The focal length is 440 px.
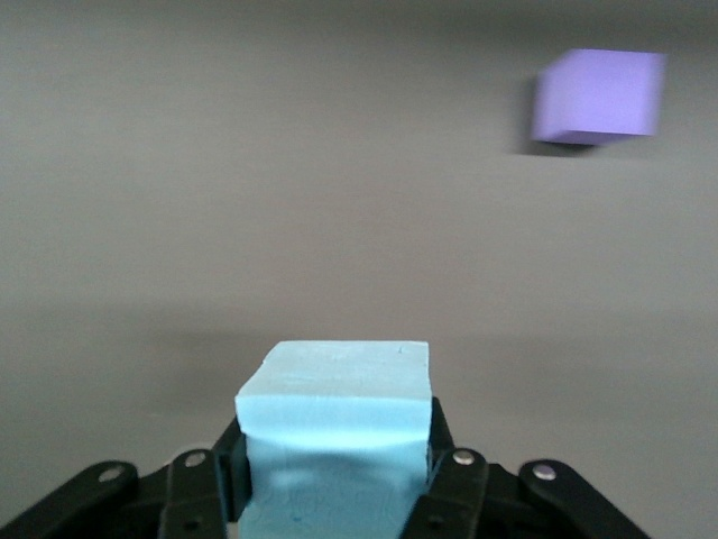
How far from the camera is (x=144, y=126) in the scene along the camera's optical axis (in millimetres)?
384

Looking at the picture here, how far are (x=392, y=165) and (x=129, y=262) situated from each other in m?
0.258

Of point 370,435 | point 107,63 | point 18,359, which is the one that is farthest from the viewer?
point 18,359

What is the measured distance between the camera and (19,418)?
1.376 ft

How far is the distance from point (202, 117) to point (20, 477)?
0.397m

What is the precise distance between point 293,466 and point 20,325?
0.412m

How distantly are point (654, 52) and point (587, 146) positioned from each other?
9.8 centimetres

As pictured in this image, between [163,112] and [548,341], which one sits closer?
[163,112]

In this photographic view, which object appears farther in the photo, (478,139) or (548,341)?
(548,341)

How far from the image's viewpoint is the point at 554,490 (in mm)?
99

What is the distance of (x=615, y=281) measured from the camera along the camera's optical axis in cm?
40.8

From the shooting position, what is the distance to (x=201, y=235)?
39.8cm

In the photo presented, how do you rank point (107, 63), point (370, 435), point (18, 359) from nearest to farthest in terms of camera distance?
point (370, 435), point (107, 63), point (18, 359)

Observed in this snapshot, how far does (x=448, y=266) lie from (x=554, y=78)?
0.181m

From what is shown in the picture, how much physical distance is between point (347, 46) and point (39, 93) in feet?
0.898

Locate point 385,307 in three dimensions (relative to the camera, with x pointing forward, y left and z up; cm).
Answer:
(40.9, -2.2, -3.4)

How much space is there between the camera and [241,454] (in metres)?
0.131

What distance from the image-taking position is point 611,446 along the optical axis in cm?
43.2

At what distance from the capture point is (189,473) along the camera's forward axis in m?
0.111

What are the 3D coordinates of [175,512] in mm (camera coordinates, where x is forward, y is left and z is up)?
(91, 39, -51)

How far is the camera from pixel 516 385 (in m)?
0.422

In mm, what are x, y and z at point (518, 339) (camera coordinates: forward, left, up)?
(415, -150, -66)
